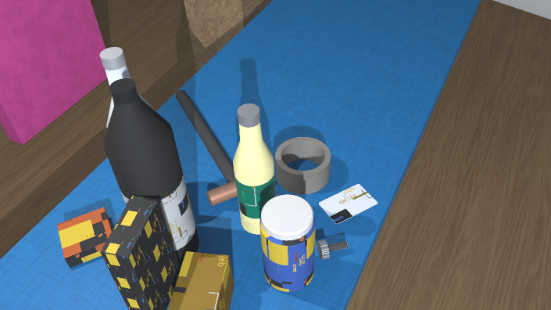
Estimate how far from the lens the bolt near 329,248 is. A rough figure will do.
Its depth is about 735 millimeters.
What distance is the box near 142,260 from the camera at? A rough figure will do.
Approximately 589 millimeters.
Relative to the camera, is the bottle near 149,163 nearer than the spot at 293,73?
Yes.
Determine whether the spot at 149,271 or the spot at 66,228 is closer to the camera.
The nearer one is the spot at 149,271.
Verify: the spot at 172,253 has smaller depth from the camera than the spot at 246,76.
Yes.
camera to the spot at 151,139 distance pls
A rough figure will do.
It's about 582 millimeters away.
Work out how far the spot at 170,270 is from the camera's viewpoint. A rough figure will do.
686 millimeters, roughly.
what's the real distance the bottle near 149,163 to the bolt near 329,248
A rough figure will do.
308 millimeters
